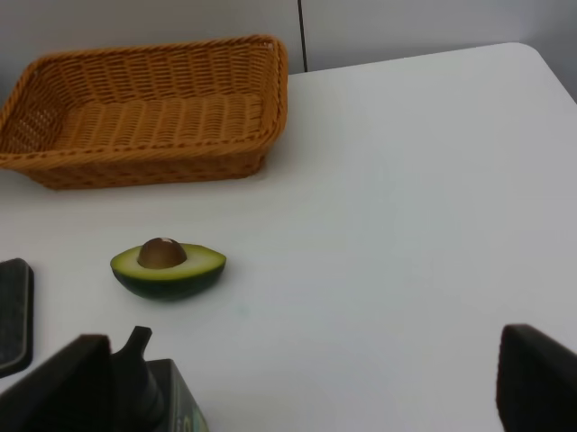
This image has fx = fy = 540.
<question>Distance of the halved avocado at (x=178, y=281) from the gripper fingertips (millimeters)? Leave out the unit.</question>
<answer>320</answer>
